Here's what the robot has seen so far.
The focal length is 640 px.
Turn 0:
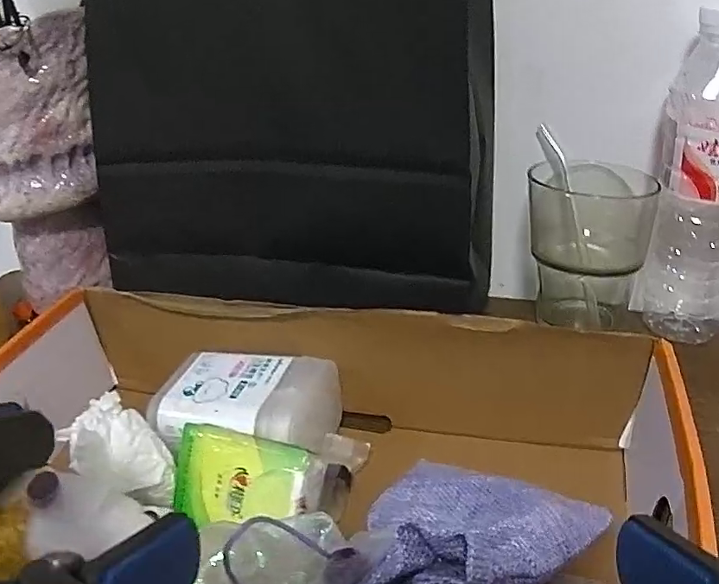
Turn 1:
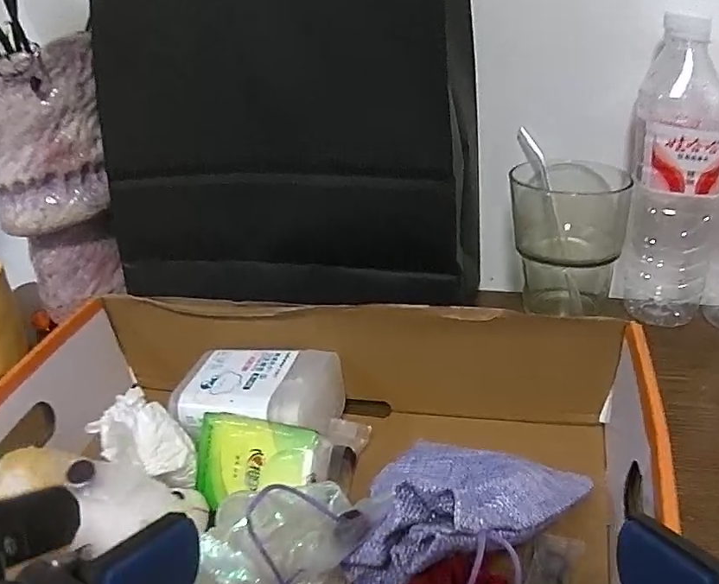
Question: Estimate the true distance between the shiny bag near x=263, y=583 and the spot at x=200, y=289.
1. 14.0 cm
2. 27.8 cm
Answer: 2

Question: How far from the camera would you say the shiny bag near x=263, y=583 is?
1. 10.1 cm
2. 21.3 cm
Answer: 2

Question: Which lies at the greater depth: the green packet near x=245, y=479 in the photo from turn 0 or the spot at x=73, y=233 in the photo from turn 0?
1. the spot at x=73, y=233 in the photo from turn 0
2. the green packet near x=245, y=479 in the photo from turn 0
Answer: 1

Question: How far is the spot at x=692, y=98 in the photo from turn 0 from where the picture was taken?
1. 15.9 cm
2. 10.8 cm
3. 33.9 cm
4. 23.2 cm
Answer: 3

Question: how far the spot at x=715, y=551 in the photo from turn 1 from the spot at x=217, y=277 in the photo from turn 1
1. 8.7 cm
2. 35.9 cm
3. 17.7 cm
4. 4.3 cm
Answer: 2

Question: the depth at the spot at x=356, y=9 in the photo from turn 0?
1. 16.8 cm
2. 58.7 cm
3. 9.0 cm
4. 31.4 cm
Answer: 4

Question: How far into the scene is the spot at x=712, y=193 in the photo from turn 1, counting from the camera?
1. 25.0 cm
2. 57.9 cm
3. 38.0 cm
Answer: 3

